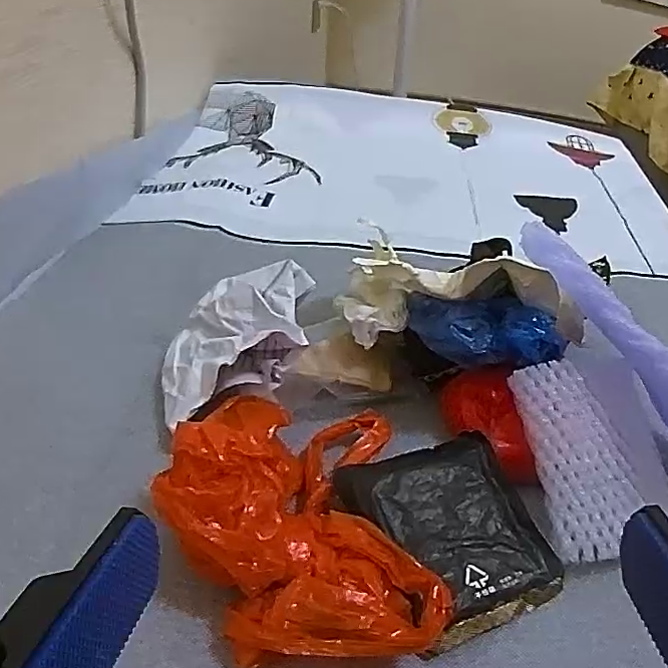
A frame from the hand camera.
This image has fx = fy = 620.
Operator: If the robot picked up the orange plastic bag located at (283, 542) and carried it over to the blue bag located at (483, 331), would it move up or down in the image?
Robot: up
Operator: Does the blue bag located at (483, 331) measure over 2 centimetres across? (Y/N)
Robot: Y
Operator: For the black packet to end up at the orange plastic bag located at (283, 542), does it shift right or left?
Robot: left
Operator: If the blue bag located at (483, 331) stays put, which way does the orange plastic bag located at (283, 542) go to reach it, right or left?
Robot: right
Operator: To reach the blue bag located at (483, 331), which vertical direction in the picture must the black packet travel?
Robot: up
